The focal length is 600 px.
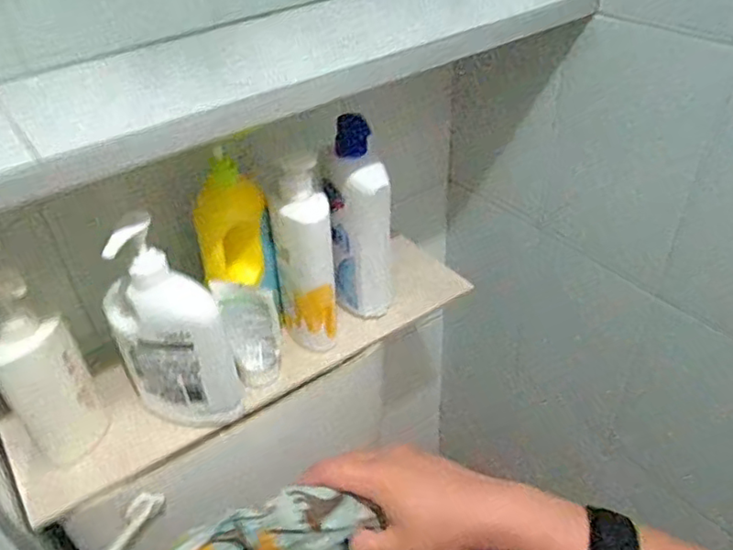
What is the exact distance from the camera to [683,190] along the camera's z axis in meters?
0.755

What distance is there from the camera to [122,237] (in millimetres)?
505

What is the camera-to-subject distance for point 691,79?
2.148ft

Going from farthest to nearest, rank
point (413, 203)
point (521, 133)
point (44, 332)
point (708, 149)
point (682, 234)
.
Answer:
point (413, 203), point (521, 133), point (682, 234), point (708, 149), point (44, 332)

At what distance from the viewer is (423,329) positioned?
1248 millimetres

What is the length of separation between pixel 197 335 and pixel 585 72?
1.853 feet

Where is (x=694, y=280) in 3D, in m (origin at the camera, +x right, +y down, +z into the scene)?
(0.435, 0.009, 0.803)

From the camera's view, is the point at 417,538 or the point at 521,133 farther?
the point at 521,133

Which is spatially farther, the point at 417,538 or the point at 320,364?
the point at 320,364

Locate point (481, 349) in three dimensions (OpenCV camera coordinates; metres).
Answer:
(0.229, 0.151, 1.194)

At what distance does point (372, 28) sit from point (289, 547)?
26.76 inches

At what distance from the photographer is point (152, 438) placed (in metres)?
0.660

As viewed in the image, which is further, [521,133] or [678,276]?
[521,133]

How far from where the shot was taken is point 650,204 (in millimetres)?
805

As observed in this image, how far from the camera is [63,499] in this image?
0.595m

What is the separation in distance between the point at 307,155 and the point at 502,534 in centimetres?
45.7

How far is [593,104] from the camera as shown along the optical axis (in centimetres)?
78.3

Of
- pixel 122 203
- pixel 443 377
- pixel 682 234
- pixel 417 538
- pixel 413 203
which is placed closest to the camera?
pixel 417 538

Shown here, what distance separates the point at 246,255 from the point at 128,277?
5.93 inches

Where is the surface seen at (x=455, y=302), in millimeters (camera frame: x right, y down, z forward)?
(175, 57, 1183)

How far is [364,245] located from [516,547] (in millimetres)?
443

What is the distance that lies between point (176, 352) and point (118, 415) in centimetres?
13.4

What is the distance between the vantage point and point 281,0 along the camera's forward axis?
0.759 meters
